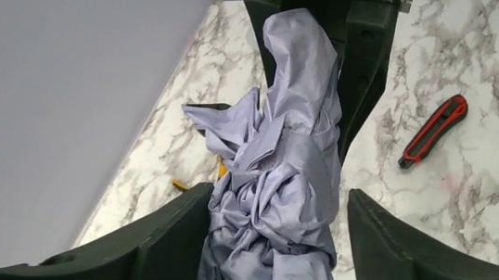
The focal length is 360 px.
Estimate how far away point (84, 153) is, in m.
0.674
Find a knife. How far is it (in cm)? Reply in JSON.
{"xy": [432, 131], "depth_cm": 56.8}
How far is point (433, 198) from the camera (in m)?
0.529
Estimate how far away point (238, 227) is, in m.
0.129
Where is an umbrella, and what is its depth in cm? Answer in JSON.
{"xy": [274, 214], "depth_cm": 12.6}
